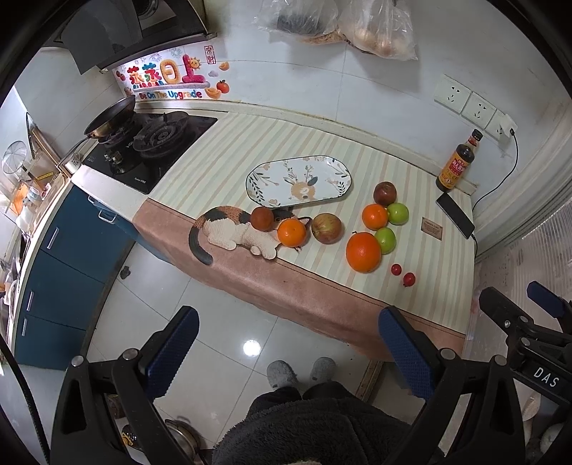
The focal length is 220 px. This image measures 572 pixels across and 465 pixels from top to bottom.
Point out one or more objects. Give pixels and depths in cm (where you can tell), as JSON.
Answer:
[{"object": "pan", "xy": [110, 116]}, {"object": "gas stove", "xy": [154, 142], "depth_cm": 65.6}, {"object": "red-green apple", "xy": [326, 228], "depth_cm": 45.5}, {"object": "oval floral plate", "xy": [299, 181], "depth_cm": 57.1}]

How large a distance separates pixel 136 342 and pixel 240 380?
2.441 ft

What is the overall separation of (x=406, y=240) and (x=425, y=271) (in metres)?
0.10

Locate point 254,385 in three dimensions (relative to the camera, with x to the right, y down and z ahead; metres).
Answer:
(-0.184, 0.778, 1.013)

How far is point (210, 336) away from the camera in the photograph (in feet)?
3.69

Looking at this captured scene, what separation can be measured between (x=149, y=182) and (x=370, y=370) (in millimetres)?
1360

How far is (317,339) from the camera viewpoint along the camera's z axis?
3.677ft

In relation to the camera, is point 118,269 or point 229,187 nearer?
point 229,187

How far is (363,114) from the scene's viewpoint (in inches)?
22.33

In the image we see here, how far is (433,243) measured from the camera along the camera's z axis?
497mm

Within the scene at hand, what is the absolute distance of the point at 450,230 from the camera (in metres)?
0.51

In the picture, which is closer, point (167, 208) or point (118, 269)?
point (167, 208)

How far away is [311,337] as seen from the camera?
44.33 inches

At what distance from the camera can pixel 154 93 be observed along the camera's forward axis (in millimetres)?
759

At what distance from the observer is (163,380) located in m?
0.07

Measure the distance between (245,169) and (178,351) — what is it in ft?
1.92

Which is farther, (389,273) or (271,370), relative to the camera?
(271,370)

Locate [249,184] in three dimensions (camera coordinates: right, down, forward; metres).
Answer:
(-0.099, -0.152, 0.550)
